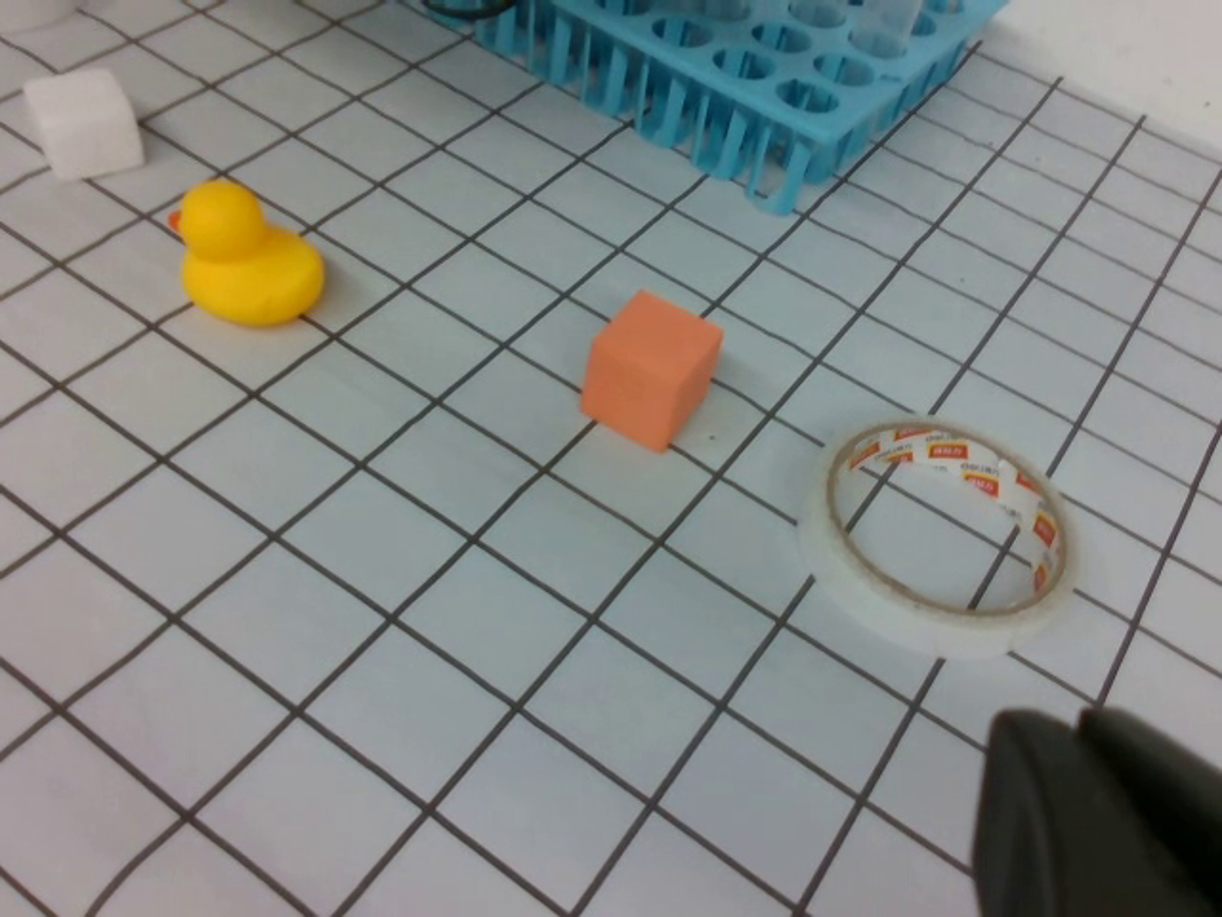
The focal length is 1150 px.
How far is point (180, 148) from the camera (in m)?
0.49
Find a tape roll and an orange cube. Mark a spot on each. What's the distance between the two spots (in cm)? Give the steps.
Tape roll: at (927, 625), depth ≈ 37.7 cm
Orange cube: at (652, 367), depth ≈ 39.6 cm
Offset across the image ≈ 12.4 cm
Depth offset = 39.6 − 37.7 = 1.9 cm
Total distance = √(offset across the image² + depth offset²) = √(12.4² + 1.9²) = 12.5 cm
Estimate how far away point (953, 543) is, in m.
0.42
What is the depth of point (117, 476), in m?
0.38
